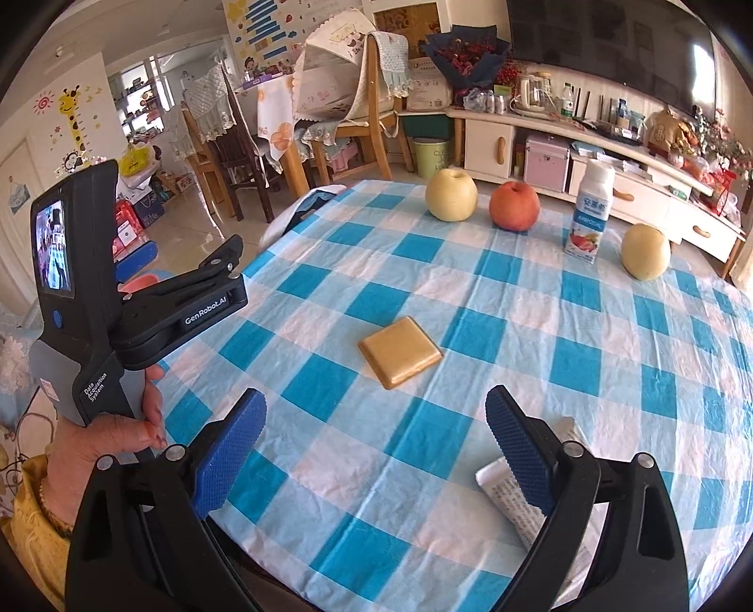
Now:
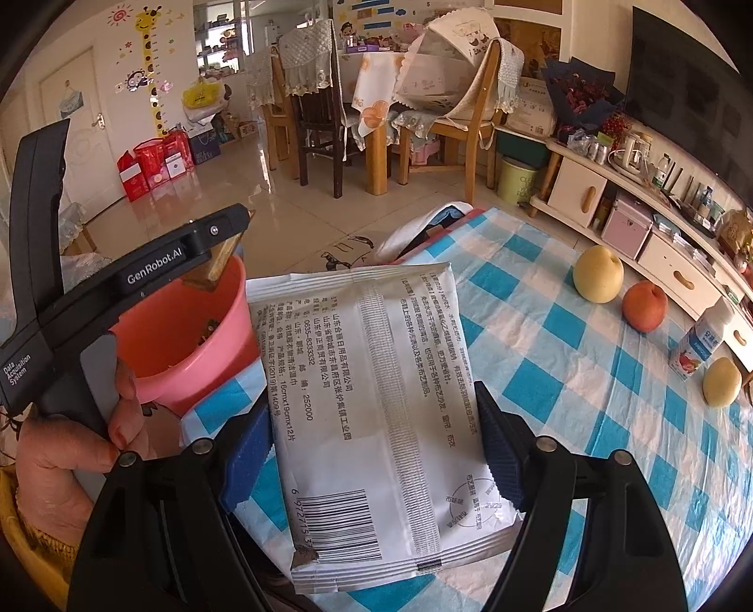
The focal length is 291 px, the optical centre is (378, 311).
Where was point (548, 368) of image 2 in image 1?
[395, 284]
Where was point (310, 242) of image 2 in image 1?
hidden
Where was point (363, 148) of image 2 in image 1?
[281, 171]
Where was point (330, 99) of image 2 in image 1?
[239, 135]
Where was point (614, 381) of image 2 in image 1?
[479, 278]
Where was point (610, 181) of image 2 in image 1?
[516, 127]
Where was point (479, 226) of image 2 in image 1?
[345, 198]
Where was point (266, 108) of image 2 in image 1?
[192, 159]
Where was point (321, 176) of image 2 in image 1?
[254, 207]
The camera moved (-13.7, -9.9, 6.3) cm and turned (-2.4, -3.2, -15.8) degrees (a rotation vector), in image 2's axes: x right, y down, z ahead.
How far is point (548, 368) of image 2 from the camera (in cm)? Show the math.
Match in image 1: (395, 284)
Lens distortion: too large to triangulate
Estimated depth ~ 27.1 cm
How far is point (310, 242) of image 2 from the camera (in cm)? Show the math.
Match in image 1: hidden, so can't triangulate
Estimated depth ~ 119.1 cm
